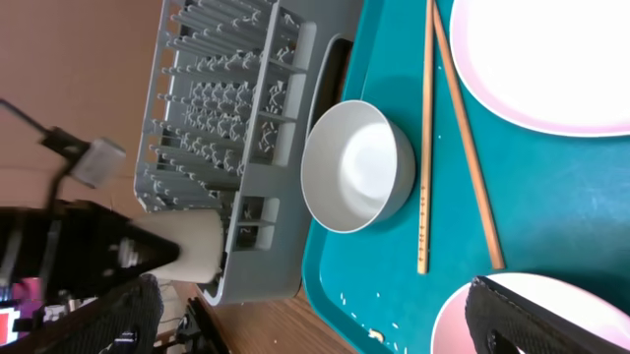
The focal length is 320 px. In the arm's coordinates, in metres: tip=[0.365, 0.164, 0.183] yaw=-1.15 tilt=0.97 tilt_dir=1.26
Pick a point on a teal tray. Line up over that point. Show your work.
Teal tray: at (556, 176)
Spot straight below the gripper: (513, 255)
Offset right in the image ~ 0.029 m
Offset up in the image ~ 0.053 m
Image right, in the arm's axes = (cos(yaw), sin(yaw)) = (cos(-1.15), sin(-1.15)) = (0.408, -0.913)
Image up, in the arm's axes = (-sin(yaw), cos(yaw)) = (0.913, 0.408)
Move = offset right * image right + offset up * image up = 0.029 * (0.408, -0.913) + 0.053 * (0.913, 0.408) = (0.060, -0.005) m
Goal = tip + move = (0.365, 0.164) + (0.060, -0.005) = (0.425, 0.159) m
Length of the move = sqrt(0.060**2 + (-0.005)**2) = 0.060 m
Lined up before moving (within 0.02 m)? 0.060 >= 0.02, so no
